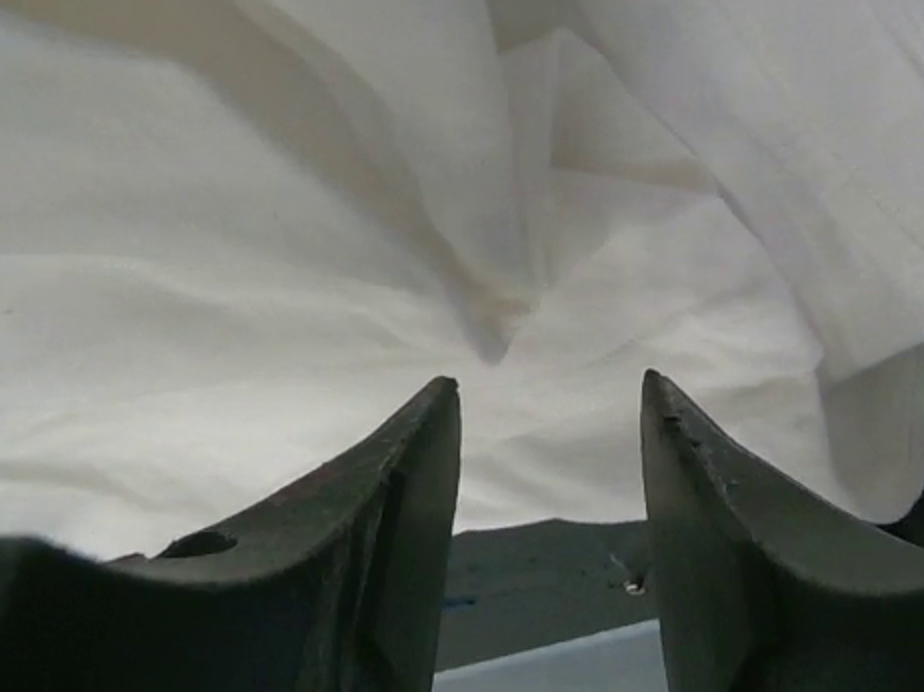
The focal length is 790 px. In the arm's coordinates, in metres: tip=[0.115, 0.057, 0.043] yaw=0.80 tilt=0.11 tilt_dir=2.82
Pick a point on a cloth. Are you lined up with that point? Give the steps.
Cloth: pixel (339, 103)
Spot straight below the gripper: (558, 312)
Gap right in the picture ≈ -0.038 m
Gap up in the picture ≈ 0.047 m
Picture right, in the arm's axes = (cos(yaw), sin(yaw)) = (cos(0.80), sin(0.80)) = (0.697, 0.717)
Picture up, in the arm's axes = (-sin(yaw), cos(yaw)) = (-0.717, 0.697)
Move = gap right × picture right + gap up × picture up = -0.038 × (0.697, 0.717) + 0.047 × (-0.717, 0.697) = (-0.060, 0.006) m
Target = tip + move = (0.115, 0.057) + (-0.060, 0.006) = (0.055, 0.063) m
Distance to move = √((-0.060)² + 0.006²) = 0.060 m
Lined up (within 0.02 m)? 0.060 ≥ 0.02, so no
